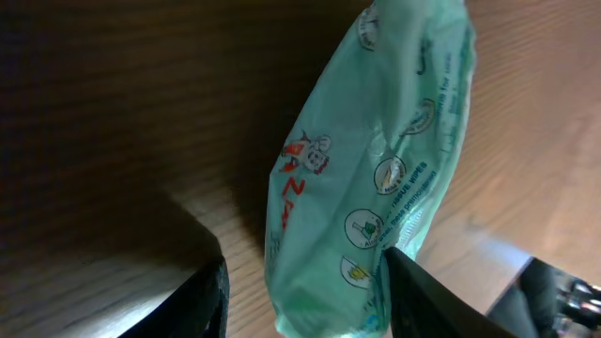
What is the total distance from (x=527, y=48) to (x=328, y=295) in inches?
8.50

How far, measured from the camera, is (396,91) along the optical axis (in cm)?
8.1

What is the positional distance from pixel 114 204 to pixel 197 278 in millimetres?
28

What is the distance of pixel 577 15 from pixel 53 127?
34.4 cm

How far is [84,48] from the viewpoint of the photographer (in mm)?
59

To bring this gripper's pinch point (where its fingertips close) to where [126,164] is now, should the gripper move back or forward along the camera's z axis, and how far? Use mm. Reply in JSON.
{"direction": "back", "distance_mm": 23}

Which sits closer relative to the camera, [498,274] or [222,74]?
[222,74]

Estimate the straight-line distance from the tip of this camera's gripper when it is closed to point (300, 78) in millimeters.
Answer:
63

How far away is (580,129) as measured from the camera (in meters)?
0.418

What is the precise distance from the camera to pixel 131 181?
7.4 centimetres

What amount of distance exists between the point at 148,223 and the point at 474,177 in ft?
0.718

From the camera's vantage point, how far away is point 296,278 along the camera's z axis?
8.3 centimetres

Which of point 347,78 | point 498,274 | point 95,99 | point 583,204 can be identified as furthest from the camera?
point 583,204

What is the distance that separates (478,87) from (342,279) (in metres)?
0.151

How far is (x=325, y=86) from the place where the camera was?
85mm

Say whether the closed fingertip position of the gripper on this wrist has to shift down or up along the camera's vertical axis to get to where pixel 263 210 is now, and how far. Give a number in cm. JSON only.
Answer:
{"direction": "up", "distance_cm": 2.0}

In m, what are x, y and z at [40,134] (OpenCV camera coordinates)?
(-0.051, -0.007, 0.060)

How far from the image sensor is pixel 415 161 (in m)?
0.083

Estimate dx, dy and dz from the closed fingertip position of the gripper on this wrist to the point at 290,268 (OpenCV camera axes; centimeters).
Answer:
(-0.2, -0.7, -1.2)

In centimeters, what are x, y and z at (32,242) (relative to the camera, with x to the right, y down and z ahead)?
(-5.8, 1.6, 6.5)

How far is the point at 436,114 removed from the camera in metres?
0.083

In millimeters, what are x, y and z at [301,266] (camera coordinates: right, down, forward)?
(1, 27, 82)

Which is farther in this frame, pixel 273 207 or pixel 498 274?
pixel 498 274

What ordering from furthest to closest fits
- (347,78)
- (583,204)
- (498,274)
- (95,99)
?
(583,204) → (498,274) → (347,78) → (95,99)

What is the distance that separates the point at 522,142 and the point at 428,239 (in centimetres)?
14.2

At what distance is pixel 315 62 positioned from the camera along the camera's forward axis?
0.320 ft

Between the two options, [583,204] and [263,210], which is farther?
[583,204]
